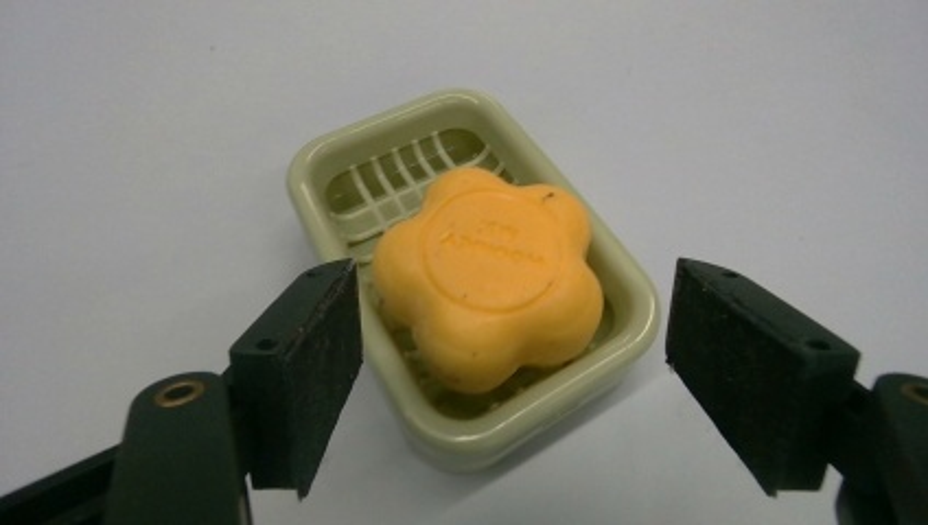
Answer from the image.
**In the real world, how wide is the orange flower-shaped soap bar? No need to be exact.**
6 cm

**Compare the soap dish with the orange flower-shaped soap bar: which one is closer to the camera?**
the orange flower-shaped soap bar

